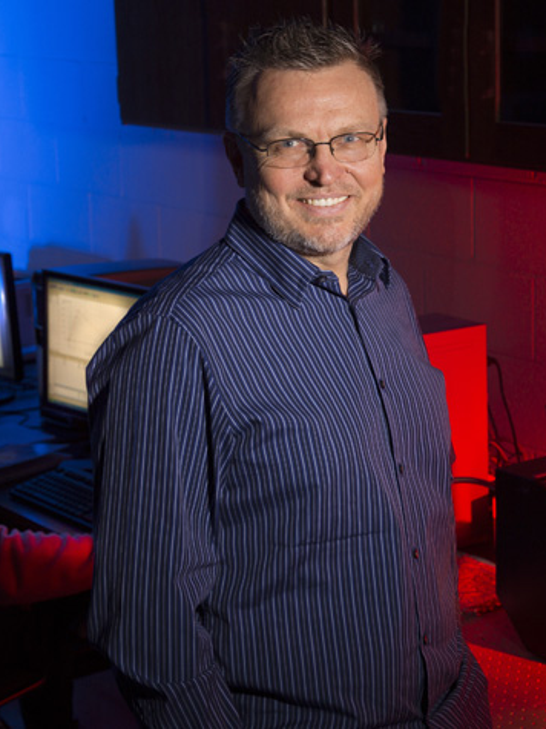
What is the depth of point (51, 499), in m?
2.742
